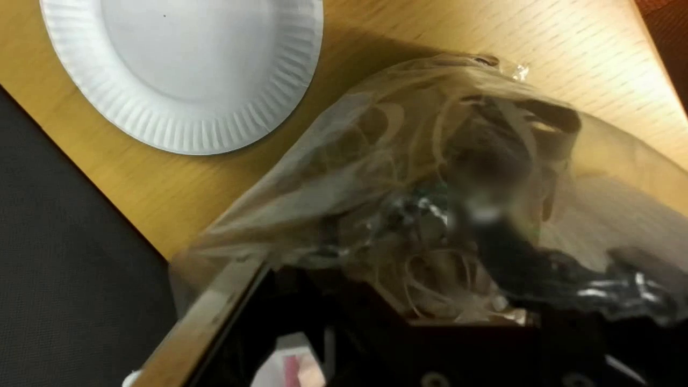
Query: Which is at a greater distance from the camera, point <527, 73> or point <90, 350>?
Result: Checking point <527, 73> against point <90, 350>, the farther from the camera turns out to be point <90, 350>.
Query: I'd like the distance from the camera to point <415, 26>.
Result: Along the camera's viewing axis, point <415, 26> is 29.6 centimeters out.
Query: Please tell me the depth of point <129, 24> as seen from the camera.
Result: As far as I can tell, point <129, 24> is 32.3 centimeters from the camera.
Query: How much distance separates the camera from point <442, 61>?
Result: As far as I can tell, point <442, 61> is 29.1 centimeters from the camera.
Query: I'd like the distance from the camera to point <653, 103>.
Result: The z-distance from the camera to point <653, 103> is 29.4 centimeters.
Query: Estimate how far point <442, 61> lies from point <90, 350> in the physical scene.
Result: In the real scene, point <90, 350> and point <442, 61> are separated by 39.6 centimeters, point to point.
